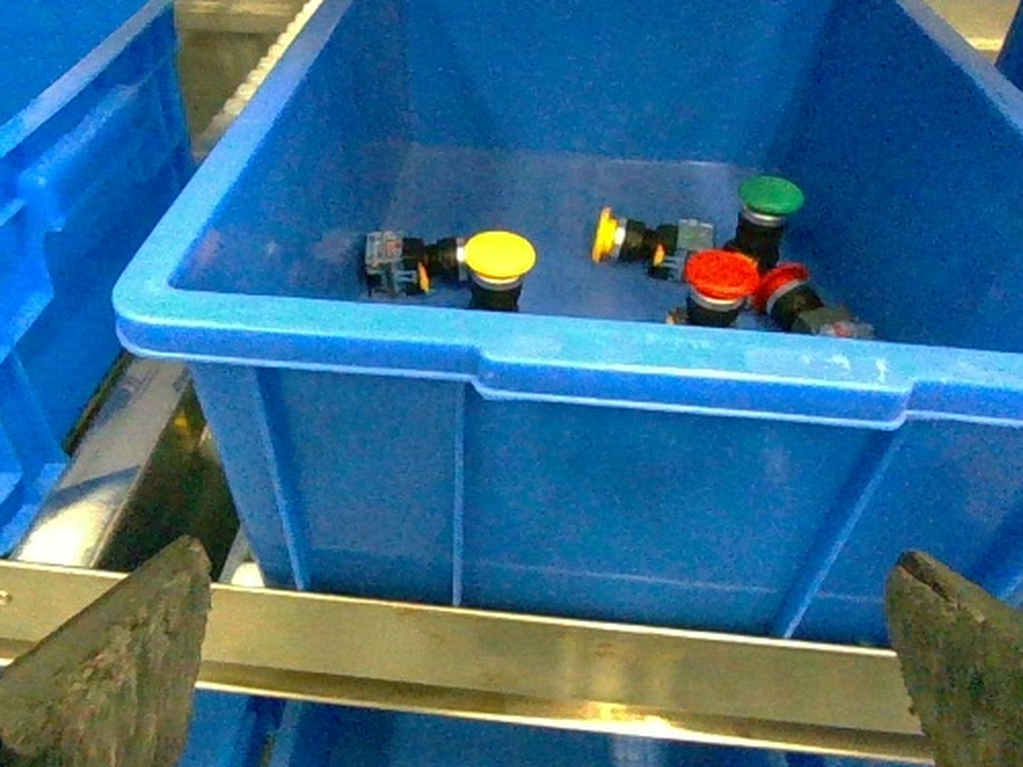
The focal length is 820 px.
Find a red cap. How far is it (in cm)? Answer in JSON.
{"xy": [724, 275], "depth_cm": 48.5}
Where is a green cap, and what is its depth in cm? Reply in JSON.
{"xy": [775, 197], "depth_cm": 54.0}
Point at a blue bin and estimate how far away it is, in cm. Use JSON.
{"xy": [579, 458], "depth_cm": 27.1}
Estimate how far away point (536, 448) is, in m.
0.270
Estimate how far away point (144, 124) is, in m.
0.470
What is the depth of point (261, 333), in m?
0.248
